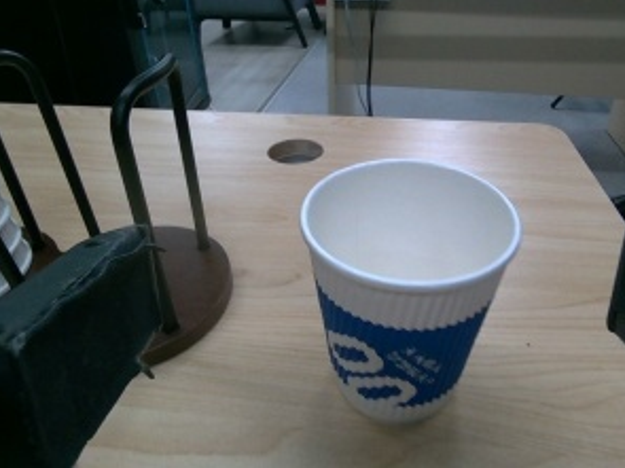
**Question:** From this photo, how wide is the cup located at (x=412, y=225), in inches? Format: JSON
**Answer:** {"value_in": 2.6}

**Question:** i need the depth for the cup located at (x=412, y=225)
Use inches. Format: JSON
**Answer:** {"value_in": 8.3}

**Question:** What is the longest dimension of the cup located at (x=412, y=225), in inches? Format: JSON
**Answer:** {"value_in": 4.0}

